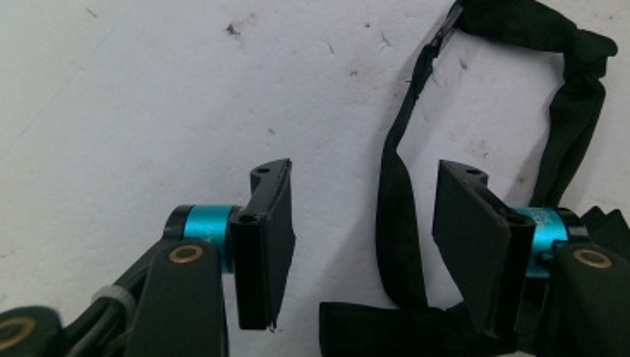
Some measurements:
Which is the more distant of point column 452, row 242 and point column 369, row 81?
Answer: point column 369, row 81
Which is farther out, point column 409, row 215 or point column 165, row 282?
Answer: point column 409, row 215
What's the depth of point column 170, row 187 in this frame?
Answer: 5.4 in
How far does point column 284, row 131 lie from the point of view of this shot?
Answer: 5.4 in
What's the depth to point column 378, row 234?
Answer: 4.9 in
